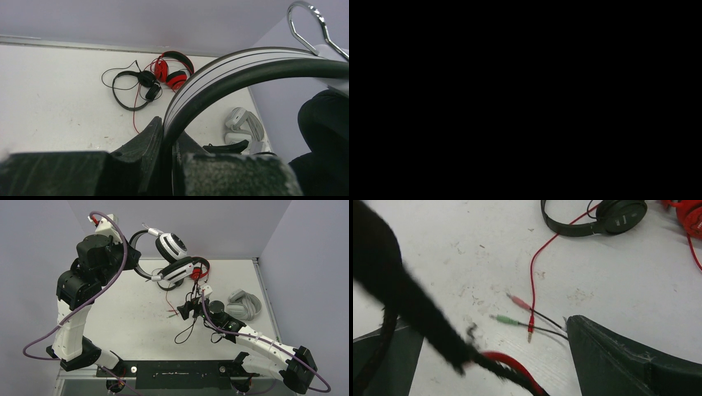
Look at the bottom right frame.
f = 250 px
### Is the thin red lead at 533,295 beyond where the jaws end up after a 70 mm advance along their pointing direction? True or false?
true

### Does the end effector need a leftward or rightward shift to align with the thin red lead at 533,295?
right

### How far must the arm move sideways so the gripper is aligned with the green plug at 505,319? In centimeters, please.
1.2 cm right

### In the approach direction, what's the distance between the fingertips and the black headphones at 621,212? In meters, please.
0.231 m

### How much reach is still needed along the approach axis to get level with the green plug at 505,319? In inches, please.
4.9 in

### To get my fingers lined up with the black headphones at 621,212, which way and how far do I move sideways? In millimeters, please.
178 mm right

